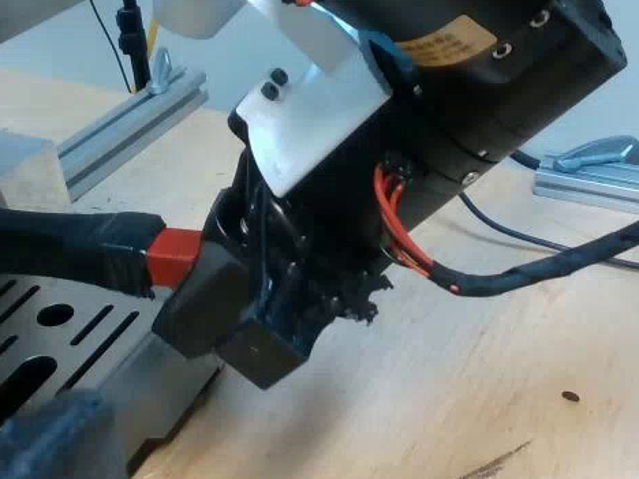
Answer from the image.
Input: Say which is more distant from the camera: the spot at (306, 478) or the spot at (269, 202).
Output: the spot at (306, 478)
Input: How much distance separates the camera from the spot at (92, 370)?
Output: 41.0 cm
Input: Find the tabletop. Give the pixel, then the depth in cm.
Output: (496, 374), 47.6 cm
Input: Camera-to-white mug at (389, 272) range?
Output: not in this picture
